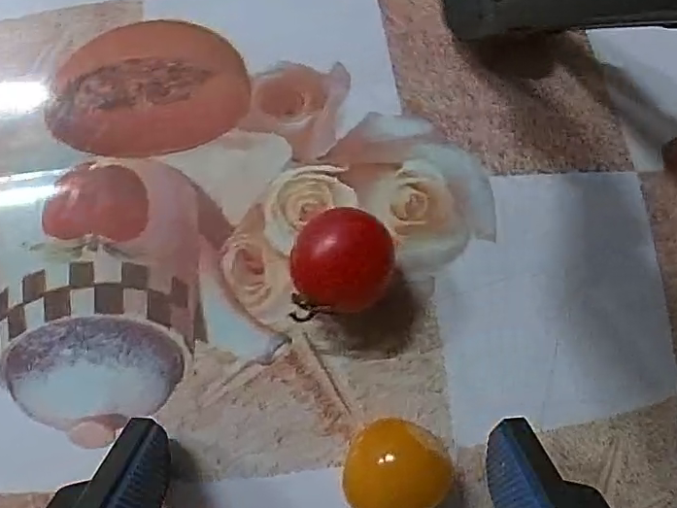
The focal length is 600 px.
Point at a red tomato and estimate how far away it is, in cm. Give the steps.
Pixel: (346, 254)
Edge pixels: (289, 260), (393, 260)
Apparent span = 393 − 289 = 104 px
Real span ≈ 2.1 cm
Depth = focal length × real span ÷ apparent span = 600 × 2.1 ÷ 104 = 12.1 cm
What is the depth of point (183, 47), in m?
0.147
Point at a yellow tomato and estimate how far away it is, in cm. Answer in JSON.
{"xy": [399, 474], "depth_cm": 11.0}
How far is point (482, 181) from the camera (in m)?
0.146
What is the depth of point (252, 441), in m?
0.126
